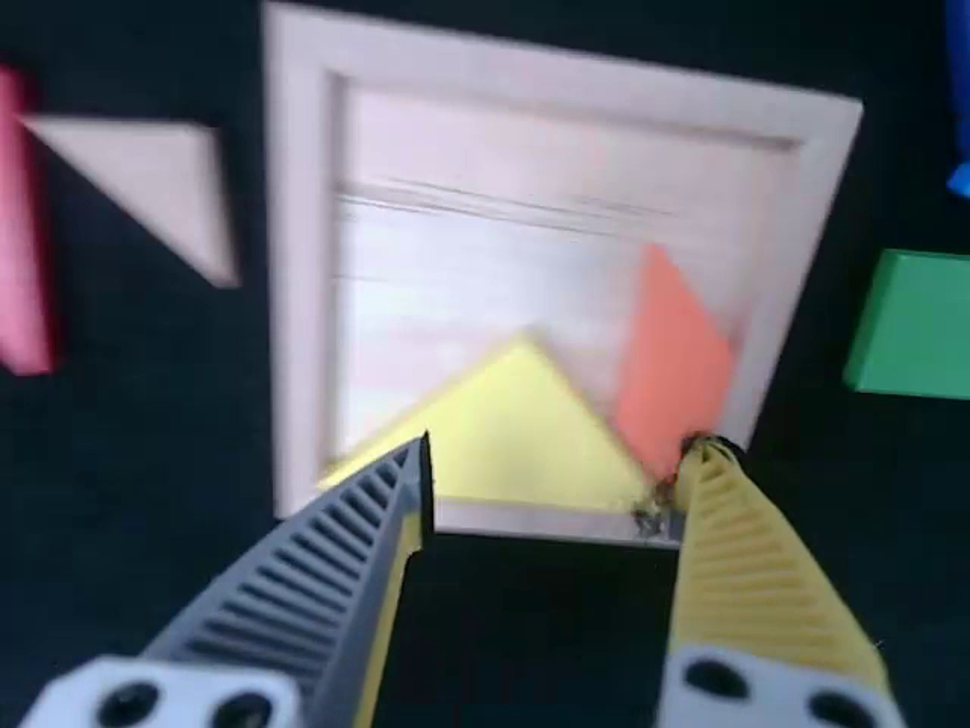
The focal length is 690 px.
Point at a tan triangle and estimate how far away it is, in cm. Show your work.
Pixel: (150, 173)
Opposite edges: (124, 210), (194, 126)
Size in pixels = √((194 − 124)² + (210 − 126)²) = 109 px
Actual size ≈ 2.5 cm
Distance = focal length × actual size / size in pixels = 690 × 2.5 / 109 = 15.8 cm
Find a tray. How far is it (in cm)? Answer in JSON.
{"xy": [303, 275], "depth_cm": 15.6}
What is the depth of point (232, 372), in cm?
16.7
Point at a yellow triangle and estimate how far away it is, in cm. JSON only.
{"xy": [502, 433], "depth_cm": 17.4}
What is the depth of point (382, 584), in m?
0.100
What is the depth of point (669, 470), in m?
0.179
